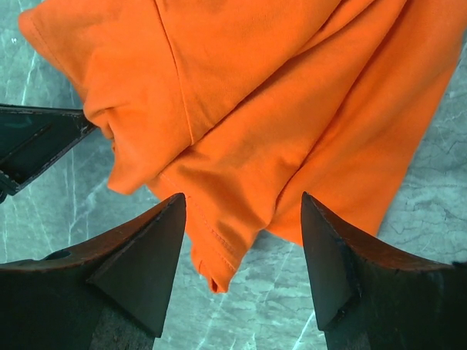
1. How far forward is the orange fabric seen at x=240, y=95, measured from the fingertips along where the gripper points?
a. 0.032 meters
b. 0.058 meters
b
